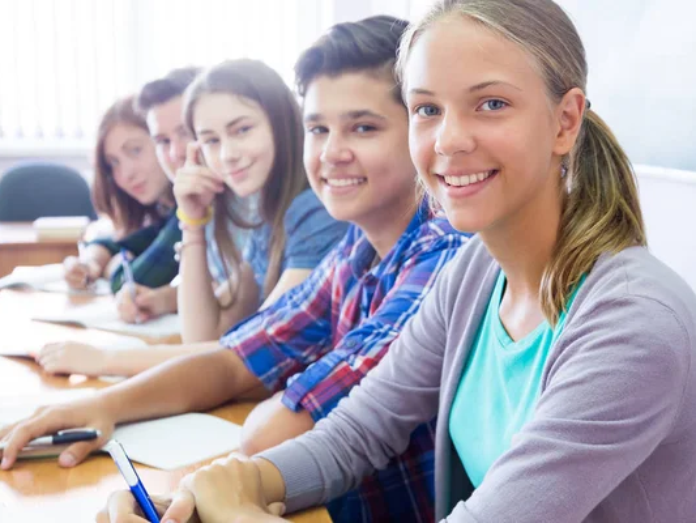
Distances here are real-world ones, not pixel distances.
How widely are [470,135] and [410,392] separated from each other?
1.32ft

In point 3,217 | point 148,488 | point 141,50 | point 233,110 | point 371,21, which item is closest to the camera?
point 148,488

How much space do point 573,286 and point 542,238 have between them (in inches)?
4.0

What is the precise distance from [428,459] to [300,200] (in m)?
0.79

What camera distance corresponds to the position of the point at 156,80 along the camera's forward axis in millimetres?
2275

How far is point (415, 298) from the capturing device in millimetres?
1235

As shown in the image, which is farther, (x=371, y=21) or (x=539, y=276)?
(x=371, y=21)

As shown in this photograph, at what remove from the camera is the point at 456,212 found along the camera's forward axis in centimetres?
95

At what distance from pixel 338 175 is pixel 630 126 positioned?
760 millimetres

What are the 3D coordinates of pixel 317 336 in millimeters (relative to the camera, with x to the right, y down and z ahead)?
(-55, 138, 1535)

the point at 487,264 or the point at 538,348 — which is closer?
the point at 538,348

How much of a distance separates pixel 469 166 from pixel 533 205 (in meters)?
0.09

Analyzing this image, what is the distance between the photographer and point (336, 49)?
134 centimetres

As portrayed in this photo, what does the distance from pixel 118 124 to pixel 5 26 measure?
283 centimetres

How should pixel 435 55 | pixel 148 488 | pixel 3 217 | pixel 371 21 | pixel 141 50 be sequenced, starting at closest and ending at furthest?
pixel 435 55 → pixel 148 488 → pixel 371 21 → pixel 3 217 → pixel 141 50

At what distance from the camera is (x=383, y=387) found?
1.14 m

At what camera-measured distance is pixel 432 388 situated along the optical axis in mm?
1144

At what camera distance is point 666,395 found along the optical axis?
73 cm

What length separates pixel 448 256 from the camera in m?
1.26

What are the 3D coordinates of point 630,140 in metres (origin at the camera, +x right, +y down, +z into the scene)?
(0.61, -0.26, 1.79)

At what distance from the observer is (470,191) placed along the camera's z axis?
3.03 ft

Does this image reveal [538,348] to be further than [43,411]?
No

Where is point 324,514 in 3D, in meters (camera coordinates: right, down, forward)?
(-0.03, 0.31, 1.03)
